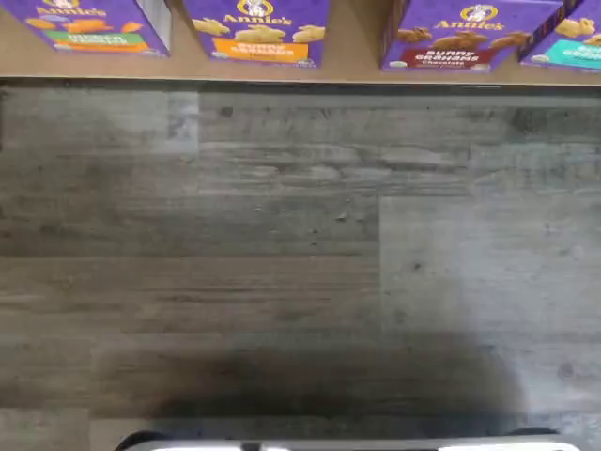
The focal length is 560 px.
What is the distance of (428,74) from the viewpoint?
71.0cm

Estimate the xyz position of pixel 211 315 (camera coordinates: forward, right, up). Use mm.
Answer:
(764, -131, -107)

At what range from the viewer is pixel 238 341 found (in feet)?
2.507

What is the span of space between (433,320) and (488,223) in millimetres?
154

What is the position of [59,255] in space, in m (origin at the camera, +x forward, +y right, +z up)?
(0.762, -0.333, -0.026)

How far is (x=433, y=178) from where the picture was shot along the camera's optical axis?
779 mm

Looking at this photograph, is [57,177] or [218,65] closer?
[218,65]

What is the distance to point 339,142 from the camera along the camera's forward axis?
0.778m

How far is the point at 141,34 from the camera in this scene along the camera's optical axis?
2.067 feet

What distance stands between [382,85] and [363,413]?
44.7cm

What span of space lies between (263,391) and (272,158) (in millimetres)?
315

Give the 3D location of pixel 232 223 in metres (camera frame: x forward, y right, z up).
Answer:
(0.770, -0.104, 0.017)

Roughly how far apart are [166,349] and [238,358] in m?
0.097

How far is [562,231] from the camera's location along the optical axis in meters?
0.783

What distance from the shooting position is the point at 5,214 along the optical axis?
0.762m

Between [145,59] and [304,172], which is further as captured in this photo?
[304,172]

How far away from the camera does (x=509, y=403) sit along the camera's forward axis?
77.2 centimetres

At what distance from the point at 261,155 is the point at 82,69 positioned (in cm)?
24.4

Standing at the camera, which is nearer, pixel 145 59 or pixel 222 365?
pixel 145 59

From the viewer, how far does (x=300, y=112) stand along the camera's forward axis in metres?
0.777

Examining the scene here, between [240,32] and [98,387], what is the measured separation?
0.491 m
